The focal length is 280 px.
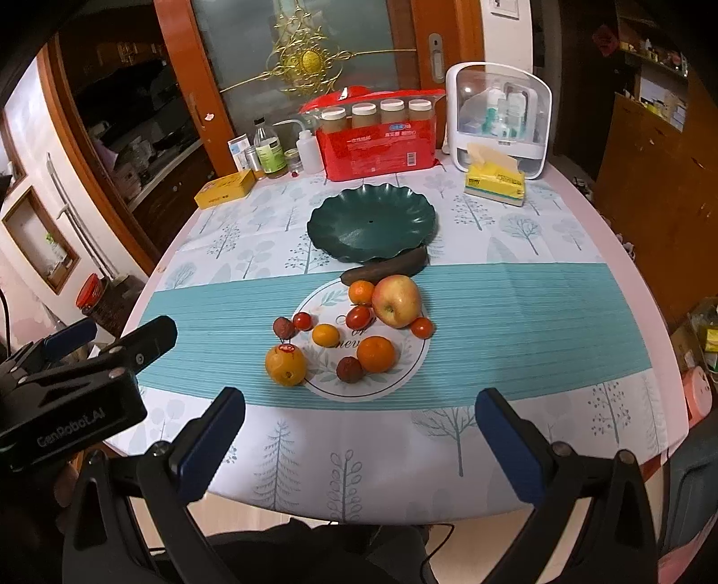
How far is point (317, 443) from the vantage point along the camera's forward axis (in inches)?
11.58

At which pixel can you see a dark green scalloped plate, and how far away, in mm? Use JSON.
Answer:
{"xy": [373, 225], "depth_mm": 505}

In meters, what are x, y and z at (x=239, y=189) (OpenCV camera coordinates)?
(-0.345, -0.342, 0.678)

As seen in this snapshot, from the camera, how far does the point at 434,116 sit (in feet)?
1.70

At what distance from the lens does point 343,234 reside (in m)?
0.50

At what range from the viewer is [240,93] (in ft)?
1.93

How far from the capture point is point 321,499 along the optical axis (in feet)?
0.83

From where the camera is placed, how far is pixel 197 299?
473 mm

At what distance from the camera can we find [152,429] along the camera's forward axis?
12.55 inches

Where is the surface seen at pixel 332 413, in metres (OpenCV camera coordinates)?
(-0.033, 0.126, 0.314)

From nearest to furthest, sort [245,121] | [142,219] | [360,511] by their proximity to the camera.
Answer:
[360,511] < [245,121] < [142,219]

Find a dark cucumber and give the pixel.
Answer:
[386,270]

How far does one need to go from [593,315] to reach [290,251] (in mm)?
552

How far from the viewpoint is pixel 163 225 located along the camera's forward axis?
4.158ft

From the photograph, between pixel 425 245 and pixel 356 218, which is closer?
pixel 425 245

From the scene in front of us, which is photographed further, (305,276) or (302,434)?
(305,276)

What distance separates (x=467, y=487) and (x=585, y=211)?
65.3 cm

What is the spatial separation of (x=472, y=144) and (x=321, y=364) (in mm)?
569

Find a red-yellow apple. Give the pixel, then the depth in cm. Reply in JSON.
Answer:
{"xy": [397, 301], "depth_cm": 32.5}

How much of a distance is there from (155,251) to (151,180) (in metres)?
0.48
